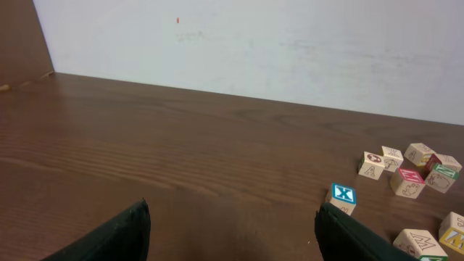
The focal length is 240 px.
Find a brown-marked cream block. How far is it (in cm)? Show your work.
Pixel: (371, 167)
Endpoints: (368, 176), (375, 155)
Span in pixels = √((375 - 368)² + (176 - 155)²) = 22 px
True span ≈ 3.6 cm
Distance = focal length × true span / span in pixels = 240 × 3.6 / 22 = 39.3 cm
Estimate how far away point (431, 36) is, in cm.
50.1
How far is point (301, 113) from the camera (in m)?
0.563
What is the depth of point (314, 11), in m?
0.504
